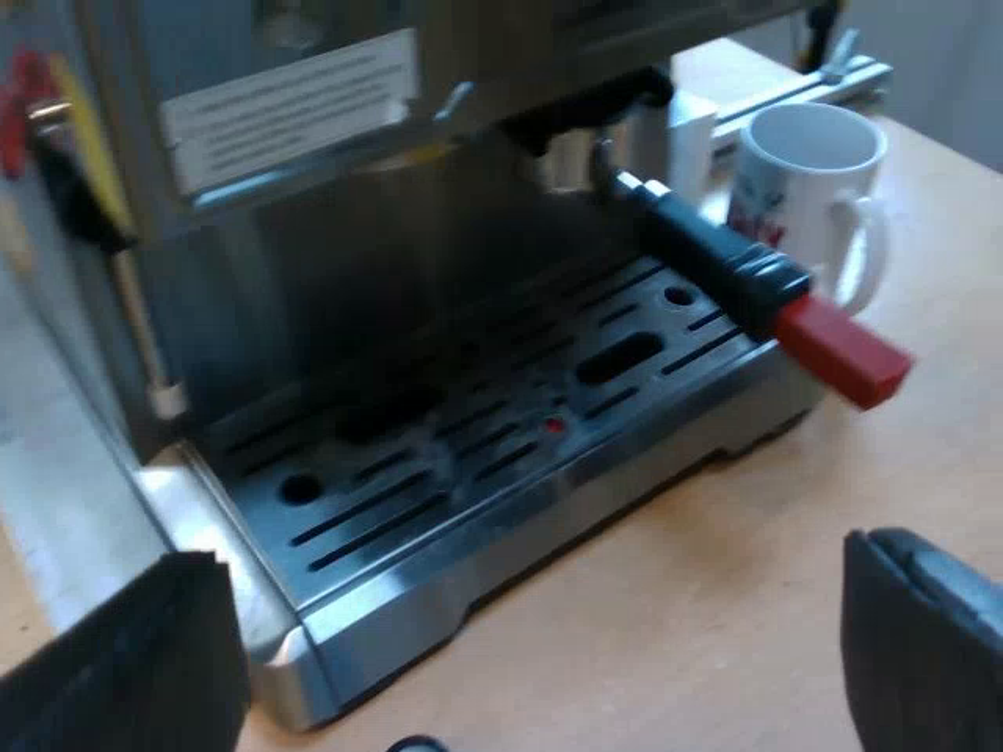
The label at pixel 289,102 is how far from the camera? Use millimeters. 243 millimeters
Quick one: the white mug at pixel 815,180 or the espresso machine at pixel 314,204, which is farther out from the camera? the white mug
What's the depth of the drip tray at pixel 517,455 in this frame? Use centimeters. 42.4 centimeters
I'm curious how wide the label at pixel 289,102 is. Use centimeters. 2.4 centimeters
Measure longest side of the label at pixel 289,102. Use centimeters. 7.0 centimeters
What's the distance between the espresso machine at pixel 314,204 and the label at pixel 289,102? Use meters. 0.163 meters
